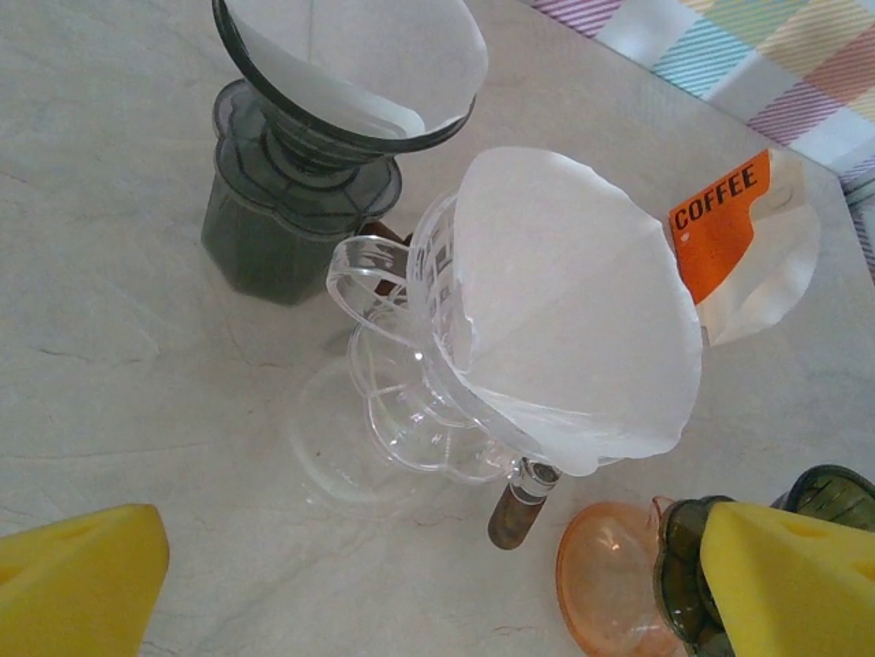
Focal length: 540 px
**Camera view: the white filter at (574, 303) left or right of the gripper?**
Right.

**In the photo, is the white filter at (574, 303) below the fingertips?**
No.

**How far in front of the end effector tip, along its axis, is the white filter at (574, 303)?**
Around 0.105 meters to go.

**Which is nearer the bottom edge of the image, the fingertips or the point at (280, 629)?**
The point at (280, 629) is nearer the bottom of the image than the fingertips.

